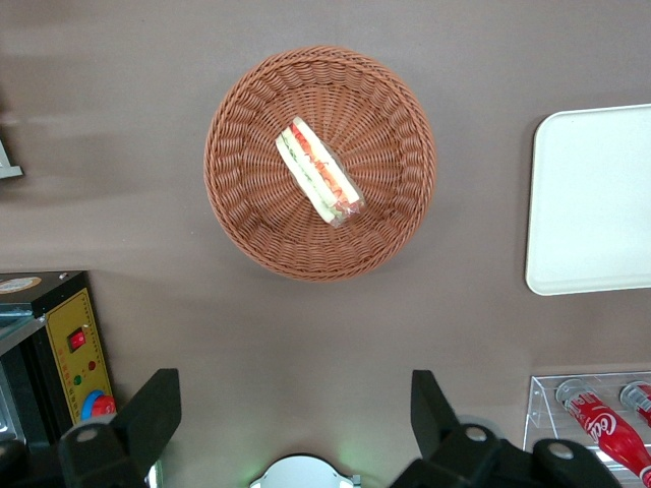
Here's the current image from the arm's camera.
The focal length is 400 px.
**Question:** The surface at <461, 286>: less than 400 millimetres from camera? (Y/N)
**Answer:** N.

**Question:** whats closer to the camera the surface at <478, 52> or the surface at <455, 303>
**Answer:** The surface at <478, 52>.

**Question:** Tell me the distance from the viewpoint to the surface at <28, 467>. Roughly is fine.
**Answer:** 99 millimetres.

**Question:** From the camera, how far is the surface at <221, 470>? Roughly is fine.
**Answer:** 710 millimetres.

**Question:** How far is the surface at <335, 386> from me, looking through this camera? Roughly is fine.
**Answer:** 655 millimetres.

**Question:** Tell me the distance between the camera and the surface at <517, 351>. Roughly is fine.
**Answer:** 633 millimetres.

